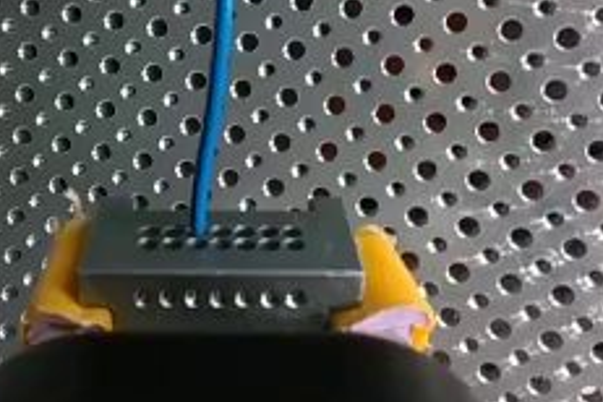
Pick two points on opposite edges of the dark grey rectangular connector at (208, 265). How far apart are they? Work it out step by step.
Actual span ≈ 4.3 cm
Edge pixels: (81, 267), (358, 264)
Span in the image = √((358 - 81)² + (267 - 264)²) = 277 px
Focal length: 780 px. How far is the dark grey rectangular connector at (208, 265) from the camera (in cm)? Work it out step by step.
Depth = focal length · actual span / span in the image = 780 · 4.3 / 277 = 12.1 cm
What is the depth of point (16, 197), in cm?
37.3
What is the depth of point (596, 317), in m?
0.32
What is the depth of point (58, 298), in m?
0.12
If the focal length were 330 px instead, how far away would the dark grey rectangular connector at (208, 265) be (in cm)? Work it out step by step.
Depth = focal length · actual span / span in the image = 330 · 4.3 / 277 = 5.1 cm
